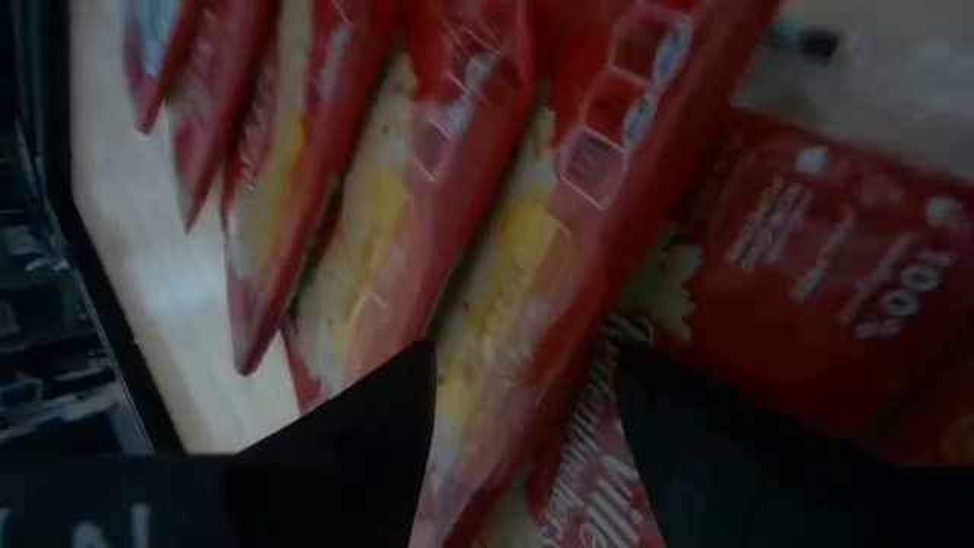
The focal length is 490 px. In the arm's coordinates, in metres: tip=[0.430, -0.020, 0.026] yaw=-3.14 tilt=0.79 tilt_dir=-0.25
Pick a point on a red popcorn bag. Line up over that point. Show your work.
Red popcorn bag: pixel (332, 37)
Going straight down, the gripper lands at: (536, 365)
Error right in the image ≈ -0.062 m
Error up in the image ≈ 0.079 m
Image right, in the arm's axes = (cos(yaw), sin(yaw)) = (cos(-3.14), sin(-3.14)) = (-1.000, -0.002)
Image up, in the arm's axes = (-sin(yaw), cos(yaw)) = (0.002, -1.000)
Move = error right · image right + error up · image up = -0.062 · (-1.000, -0.002) + 0.079 · (0.002, -1.000) = (0.062, -0.079) m
Goal = tip + move = (0.430, -0.020) + (0.062, -0.079) = (0.492, -0.099) m
Length of the move = √(0.062² + (-0.079)²) = 0.100 m
Lined up before the move (within 0.02 m)? 0.100 ≥ 0.02, so no
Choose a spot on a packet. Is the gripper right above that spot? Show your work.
Packet: pixel (149, 44)
Going straight down, the gripper lands at: (536, 365)
Error right in the image ≈ -0.224 m
Error up in the image ≈ 0.109 m
Image right, in the arm's axes = (cos(yaw), sin(yaw)) = (cos(-3.14), sin(-3.14)) = (-1.000, -0.002)
Image up, in the arm's axes = (-sin(yaw), cos(yaw)) = (0.002, -1.000)
Move = error right · image right + error up · image up = -0.224 · (-1.000, -0.002) + 0.109 · (0.002, -1.000) = (0.224, -0.109) m
Goal = tip + move = (0.430, -0.020) + (0.224, -0.109) = (0.654, -0.129) m
Length of the move = √(0.224² + (-0.109)²) = 0.249 m
Lined up (within 0.02 m)? 0.249 ≥ 0.02, so no
